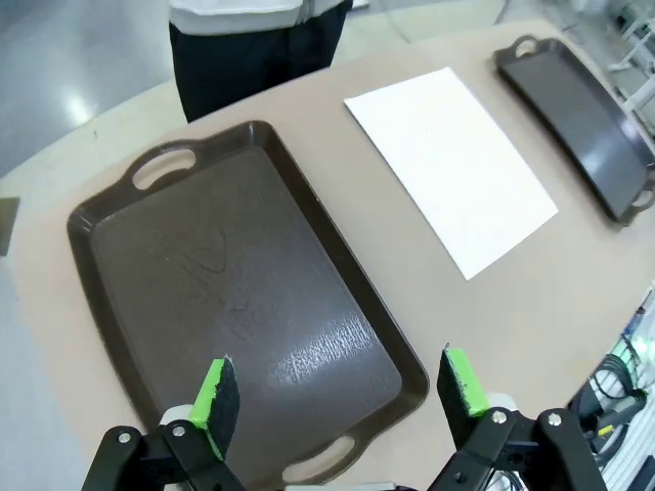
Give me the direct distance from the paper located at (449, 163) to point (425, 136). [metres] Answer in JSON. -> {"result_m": 0.052}
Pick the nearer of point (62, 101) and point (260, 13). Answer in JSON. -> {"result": "point (260, 13)"}
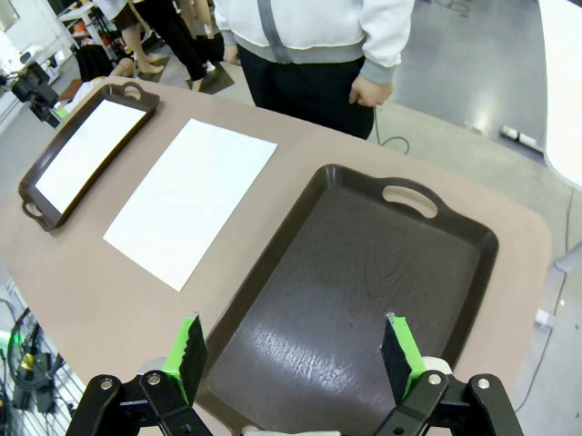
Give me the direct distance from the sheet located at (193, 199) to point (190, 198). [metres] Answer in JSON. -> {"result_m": 0.007}
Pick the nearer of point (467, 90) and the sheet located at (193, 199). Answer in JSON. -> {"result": "sheet located at (193, 199)"}
